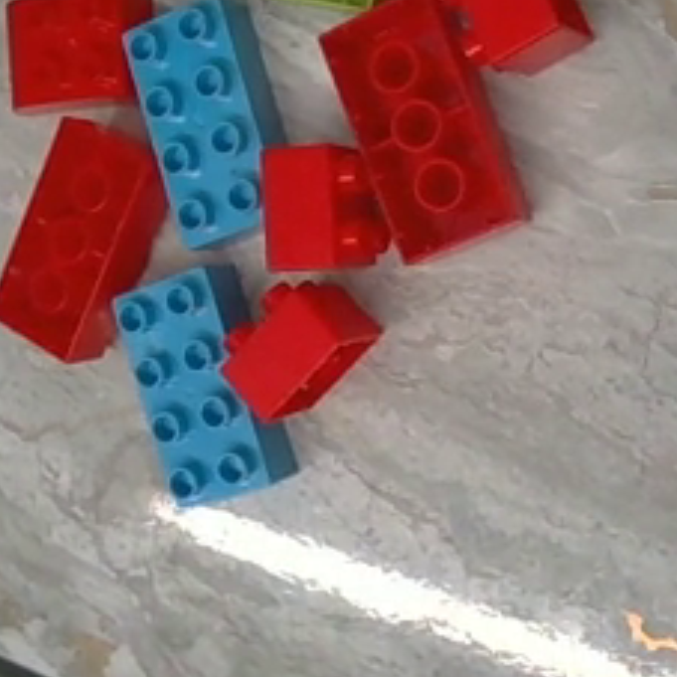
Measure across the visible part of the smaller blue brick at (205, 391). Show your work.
Actual size ≈ 6.1 cm
Edges: (170, 279), (237, 493)
Size in the image = sqrt((237 - 170)^2 + (493 - 279)^2) = 224 px
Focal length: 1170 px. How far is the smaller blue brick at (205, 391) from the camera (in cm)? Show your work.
Depth = focal length * actual size / size in the image = 1170 * 6.1 / 224 = 31.9 cm
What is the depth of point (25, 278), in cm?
33.9
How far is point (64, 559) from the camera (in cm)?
36.6
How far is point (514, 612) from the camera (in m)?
0.32
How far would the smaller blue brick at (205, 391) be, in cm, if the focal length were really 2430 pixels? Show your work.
Depth = focal length * actual size / size in the image = 2430 * 6.1 / 224 = 66.2 cm
